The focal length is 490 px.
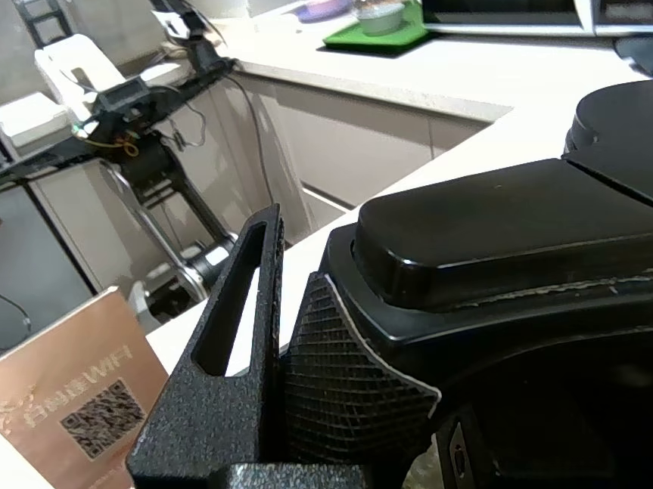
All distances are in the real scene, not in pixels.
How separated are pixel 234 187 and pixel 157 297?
19.73 inches

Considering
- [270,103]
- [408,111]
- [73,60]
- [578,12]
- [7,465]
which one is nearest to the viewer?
[7,465]

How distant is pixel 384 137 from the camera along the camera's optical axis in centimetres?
111.6

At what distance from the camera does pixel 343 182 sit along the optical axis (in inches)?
54.08

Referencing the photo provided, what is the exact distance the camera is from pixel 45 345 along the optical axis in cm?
28.9

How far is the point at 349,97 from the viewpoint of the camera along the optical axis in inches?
44.56

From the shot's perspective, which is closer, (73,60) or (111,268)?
(73,60)

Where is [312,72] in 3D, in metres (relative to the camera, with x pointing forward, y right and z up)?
(1.172, -0.034, 0.408)

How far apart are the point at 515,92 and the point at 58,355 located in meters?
0.758

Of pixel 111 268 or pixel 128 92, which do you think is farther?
pixel 111 268

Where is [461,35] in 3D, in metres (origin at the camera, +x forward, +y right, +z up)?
(1.077, 0.289, 0.449)

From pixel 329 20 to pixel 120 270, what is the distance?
44.26 inches

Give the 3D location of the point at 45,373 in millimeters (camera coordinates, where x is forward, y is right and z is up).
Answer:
(293, -173, -80)

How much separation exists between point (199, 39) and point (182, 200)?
18.05 inches

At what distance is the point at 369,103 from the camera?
1085 mm

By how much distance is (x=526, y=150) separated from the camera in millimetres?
654

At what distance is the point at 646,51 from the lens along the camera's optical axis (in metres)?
0.744

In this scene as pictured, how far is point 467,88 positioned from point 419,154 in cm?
20.9

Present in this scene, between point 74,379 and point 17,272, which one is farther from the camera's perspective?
point 17,272

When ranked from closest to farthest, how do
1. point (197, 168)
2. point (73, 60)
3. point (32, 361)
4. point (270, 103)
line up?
point (32, 361)
point (73, 60)
point (270, 103)
point (197, 168)

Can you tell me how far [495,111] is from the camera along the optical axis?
0.812 metres

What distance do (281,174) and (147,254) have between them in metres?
0.609

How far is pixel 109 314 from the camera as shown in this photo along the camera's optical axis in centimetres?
31.2
